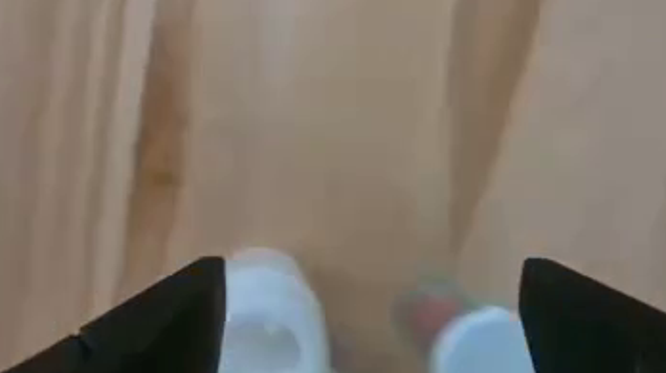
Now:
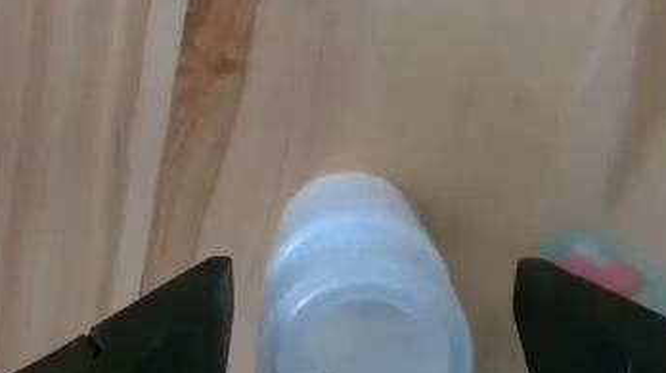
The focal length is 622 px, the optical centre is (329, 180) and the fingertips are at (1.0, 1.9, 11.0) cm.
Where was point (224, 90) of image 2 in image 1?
[165, 197]
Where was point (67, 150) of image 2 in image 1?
[50, 248]
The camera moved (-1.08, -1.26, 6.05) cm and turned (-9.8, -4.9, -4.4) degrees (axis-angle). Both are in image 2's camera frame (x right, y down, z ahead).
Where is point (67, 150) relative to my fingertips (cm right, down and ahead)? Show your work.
Same point in image 1: (50, 248)
Lens distortion: small
Corrected for the turn = (50, 248) rotated by (9.8, 4.9, 4.4) degrees = (112, 122)
Parallax in x = 112 − 67 = 45 px
Pixels from centre = 112 − 329 = -217 px
Depth = (focal length × move right − pixels from centre × move ahead) / parallax = (622 × (-1.08) − (-217) × 6.05) / 45 = (-671.76 − (-1312.85)) / 45 = 641.09 / 45 = 14.2 cm
Right of the camera = (x − centre x) × depth / focal length = (67 − 329) × 14.2 / 622 = -6.0 cm
Down from the camera = (y − centre y) × depth / focal length = (150 − 180) × 14.2 / 622 = -0.7 cm
From the fingertips = (right, down, depth) − fingertips = (-6.0, -0.7, 14.2) − (1.0, 1.9, 11.0) = (-7.0, -2.6, 3.2) cm
Between the fingers? no
